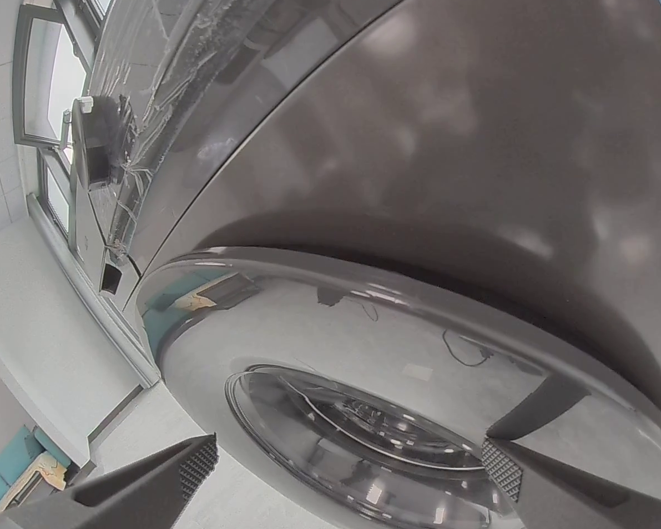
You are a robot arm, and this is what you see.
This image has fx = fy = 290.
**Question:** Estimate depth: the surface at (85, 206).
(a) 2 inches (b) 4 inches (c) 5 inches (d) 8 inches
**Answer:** (d)

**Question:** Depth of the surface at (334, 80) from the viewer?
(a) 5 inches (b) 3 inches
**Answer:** (b)

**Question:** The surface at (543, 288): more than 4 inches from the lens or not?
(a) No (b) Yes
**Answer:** (a)

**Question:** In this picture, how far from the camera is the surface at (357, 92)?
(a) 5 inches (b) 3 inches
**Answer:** (b)

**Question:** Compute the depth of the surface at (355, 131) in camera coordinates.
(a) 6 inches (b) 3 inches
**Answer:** (b)

